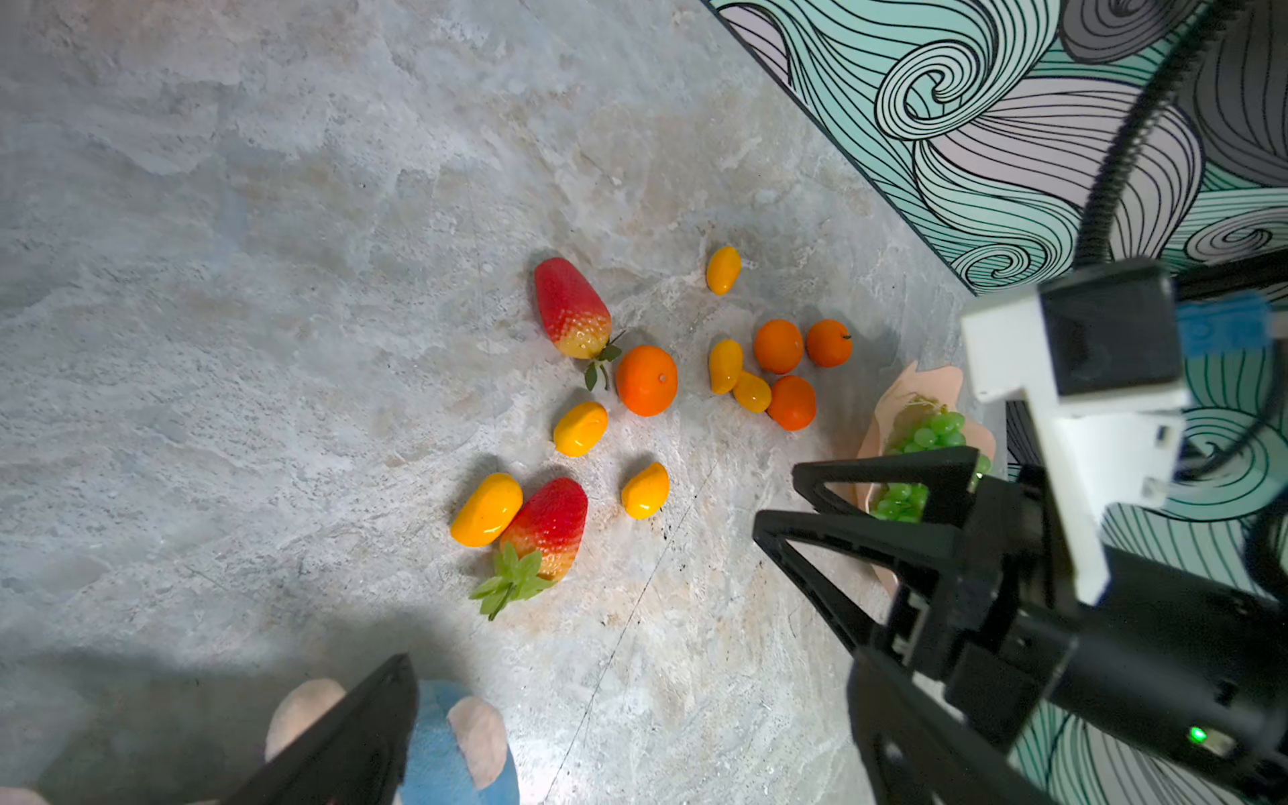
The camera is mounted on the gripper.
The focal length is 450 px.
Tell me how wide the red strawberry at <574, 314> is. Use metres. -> Approx. 0.036 m
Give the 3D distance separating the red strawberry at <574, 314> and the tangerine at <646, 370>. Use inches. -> Approx. 2.2 in
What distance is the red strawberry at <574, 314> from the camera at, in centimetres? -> Approx. 25.7 cm
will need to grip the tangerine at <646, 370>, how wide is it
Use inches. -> Approx. 1.5 in
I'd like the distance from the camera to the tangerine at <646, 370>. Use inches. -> Approx. 11.2 in
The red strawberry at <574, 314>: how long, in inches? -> Approx. 2.3 in
